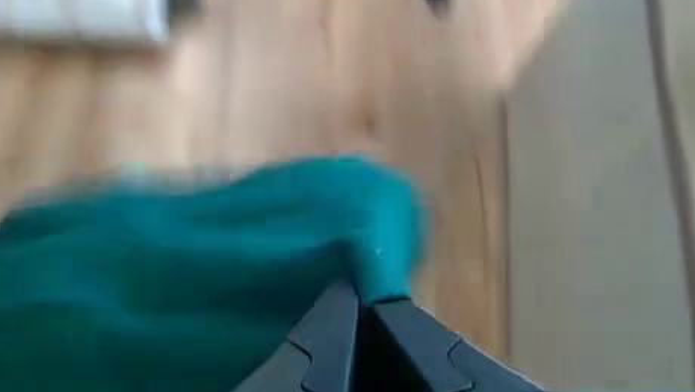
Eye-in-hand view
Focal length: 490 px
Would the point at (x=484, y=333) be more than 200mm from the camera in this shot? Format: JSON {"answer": true}
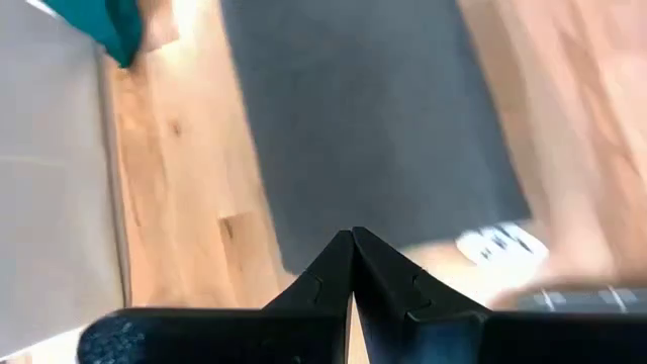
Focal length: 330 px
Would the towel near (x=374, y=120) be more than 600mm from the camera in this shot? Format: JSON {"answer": false}
